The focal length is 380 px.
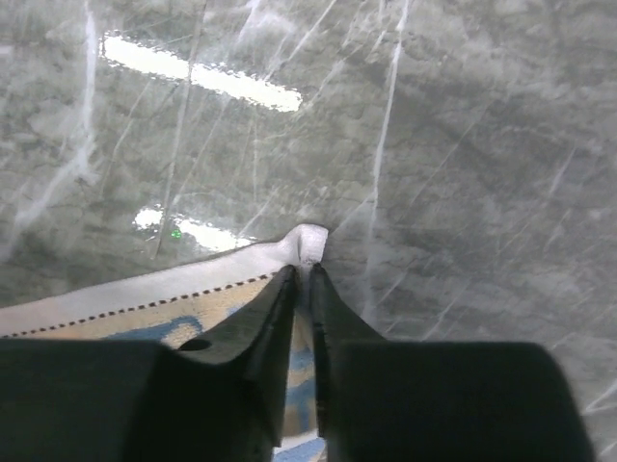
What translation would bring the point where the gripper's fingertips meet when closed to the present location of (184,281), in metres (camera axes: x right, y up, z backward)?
(-0.048, -0.003, -0.005)

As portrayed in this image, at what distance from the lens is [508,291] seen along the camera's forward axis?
14.8 centimetres

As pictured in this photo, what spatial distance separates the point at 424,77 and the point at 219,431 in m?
0.121

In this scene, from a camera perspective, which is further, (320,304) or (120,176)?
(120,176)

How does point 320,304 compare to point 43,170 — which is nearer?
point 320,304

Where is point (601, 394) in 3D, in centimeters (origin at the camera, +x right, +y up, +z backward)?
(11.9, -6.9, -15.7)

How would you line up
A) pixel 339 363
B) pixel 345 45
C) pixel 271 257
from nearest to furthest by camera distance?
1. pixel 339 363
2. pixel 345 45
3. pixel 271 257

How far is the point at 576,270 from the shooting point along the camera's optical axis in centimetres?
14.3

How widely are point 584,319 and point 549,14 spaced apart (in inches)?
4.44

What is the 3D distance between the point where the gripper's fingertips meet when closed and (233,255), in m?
0.028

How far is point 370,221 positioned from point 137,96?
0.097 m

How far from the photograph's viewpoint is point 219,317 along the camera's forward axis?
0.158 meters

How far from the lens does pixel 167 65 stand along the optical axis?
13.4 centimetres

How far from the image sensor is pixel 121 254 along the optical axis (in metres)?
0.155

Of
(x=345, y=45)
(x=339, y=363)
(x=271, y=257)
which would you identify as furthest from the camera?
(x=271, y=257)

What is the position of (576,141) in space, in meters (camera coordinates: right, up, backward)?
(0.091, 0.031, -0.131)

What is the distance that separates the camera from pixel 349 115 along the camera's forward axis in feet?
0.439

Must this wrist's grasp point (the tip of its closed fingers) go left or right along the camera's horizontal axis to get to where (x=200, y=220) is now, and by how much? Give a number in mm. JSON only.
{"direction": "left", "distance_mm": 40}

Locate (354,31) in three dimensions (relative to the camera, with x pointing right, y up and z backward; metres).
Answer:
(0.013, 0.067, -0.126)

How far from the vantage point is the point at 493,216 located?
0.140 metres

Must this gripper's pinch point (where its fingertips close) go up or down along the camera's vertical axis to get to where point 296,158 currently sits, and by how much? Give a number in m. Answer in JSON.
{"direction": "up", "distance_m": 0.044}

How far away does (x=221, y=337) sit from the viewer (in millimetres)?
80

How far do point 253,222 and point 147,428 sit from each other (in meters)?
0.114

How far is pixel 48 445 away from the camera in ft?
0.095

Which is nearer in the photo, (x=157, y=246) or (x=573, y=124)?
(x=573, y=124)

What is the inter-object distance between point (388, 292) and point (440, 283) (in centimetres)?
2.0

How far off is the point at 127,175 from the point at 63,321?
0.073 metres
